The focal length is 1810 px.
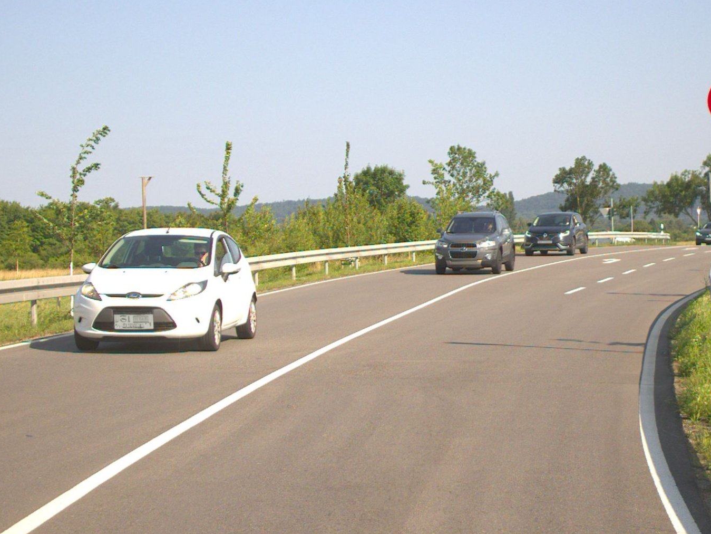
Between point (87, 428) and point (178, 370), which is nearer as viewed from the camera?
point (87, 428)

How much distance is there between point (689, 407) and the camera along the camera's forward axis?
15.0m

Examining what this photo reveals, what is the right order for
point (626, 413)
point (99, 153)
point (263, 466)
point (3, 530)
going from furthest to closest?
point (99, 153)
point (626, 413)
point (263, 466)
point (3, 530)

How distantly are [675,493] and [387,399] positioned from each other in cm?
536

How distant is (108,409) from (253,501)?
4848 mm

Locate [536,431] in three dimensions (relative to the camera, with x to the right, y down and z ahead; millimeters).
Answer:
(1341, 1207, 13357)

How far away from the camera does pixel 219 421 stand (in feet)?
45.3

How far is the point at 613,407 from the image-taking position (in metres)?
15.0

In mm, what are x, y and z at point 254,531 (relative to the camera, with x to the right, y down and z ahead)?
(-498, 1296, 8952)

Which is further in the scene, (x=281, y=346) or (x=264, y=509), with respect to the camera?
(x=281, y=346)

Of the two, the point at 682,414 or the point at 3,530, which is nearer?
the point at 3,530

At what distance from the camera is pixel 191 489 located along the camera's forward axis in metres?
10.2

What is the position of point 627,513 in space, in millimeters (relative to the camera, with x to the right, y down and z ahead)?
(1463, 1315, 9672)

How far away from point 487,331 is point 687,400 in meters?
9.20

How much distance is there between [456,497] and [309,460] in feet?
5.96

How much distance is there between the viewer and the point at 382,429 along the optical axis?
13.3 m

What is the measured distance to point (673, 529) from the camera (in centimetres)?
908

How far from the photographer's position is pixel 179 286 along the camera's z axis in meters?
21.6

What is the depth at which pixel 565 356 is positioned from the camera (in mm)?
20377

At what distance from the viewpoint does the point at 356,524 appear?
929 centimetres

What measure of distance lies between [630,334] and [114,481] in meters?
14.4

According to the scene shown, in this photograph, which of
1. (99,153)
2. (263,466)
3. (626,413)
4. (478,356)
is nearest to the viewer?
(263,466)

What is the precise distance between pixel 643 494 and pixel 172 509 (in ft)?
8.87
